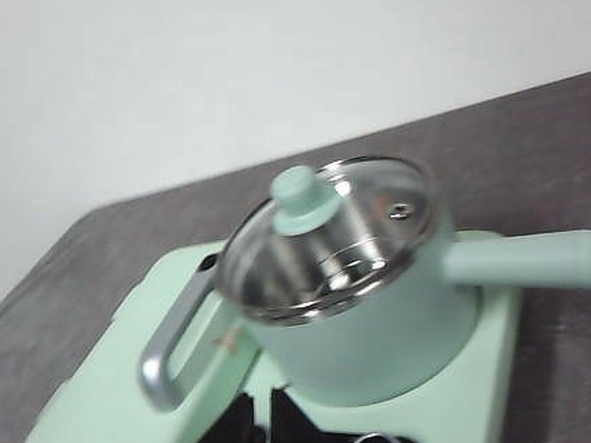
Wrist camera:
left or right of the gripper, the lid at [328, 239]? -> Right.
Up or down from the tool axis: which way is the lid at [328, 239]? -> Down.
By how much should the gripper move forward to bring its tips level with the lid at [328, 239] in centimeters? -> 27.8 centimeters.
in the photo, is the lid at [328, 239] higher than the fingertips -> Yes.
